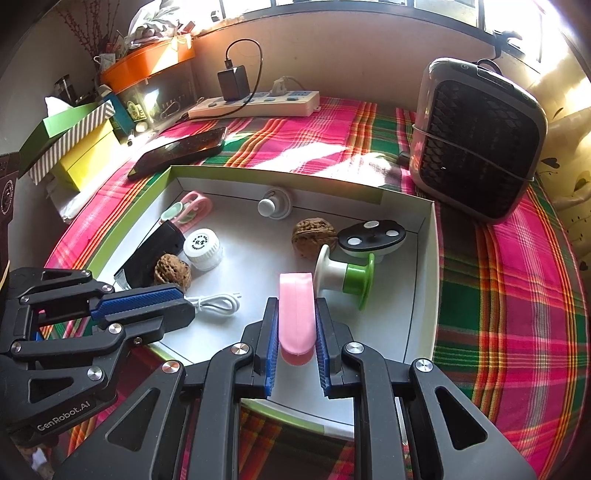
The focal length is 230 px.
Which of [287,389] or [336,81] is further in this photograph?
[336,81]

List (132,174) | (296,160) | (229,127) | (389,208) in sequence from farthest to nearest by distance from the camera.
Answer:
(229,127) > (132,174) > (296,160) > (389,208)

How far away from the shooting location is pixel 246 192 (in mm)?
194

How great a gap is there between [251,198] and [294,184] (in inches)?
1.90

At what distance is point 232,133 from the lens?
0.30m

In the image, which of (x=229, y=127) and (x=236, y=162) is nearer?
(x=236, y=162)

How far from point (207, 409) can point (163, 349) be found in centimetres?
10.2

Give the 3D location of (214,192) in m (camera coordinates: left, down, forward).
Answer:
(0.077, -0.054, 0.209)

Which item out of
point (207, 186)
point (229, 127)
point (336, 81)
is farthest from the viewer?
point (336, 81)

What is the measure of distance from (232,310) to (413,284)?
0.396ft

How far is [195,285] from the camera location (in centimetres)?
15.6

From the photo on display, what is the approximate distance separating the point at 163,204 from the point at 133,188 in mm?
113

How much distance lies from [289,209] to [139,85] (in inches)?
20.50

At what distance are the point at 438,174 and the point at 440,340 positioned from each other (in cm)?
13.2

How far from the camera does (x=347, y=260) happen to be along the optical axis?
0.15 metres

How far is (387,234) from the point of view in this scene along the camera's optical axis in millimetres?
138

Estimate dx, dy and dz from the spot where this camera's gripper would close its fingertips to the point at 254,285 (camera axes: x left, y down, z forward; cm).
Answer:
(2.8, -1.1, 2.3)

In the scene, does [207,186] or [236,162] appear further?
[236,162]

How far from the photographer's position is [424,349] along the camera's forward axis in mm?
89

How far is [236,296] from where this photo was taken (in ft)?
0.47

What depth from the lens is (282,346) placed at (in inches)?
3.78

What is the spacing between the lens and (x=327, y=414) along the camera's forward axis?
0.323 ft

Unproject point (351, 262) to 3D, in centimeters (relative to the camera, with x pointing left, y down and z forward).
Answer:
(-3.9, 1.0, 15.2)

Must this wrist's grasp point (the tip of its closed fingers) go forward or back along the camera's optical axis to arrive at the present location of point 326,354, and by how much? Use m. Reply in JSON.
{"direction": "back", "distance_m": 0.052}

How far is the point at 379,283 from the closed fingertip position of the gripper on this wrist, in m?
0.06

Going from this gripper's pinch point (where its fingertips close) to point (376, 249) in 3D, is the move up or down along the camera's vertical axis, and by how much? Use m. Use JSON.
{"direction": "up", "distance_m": 0.036}

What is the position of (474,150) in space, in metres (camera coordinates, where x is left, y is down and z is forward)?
(-0.139, -0.075, 0.122)
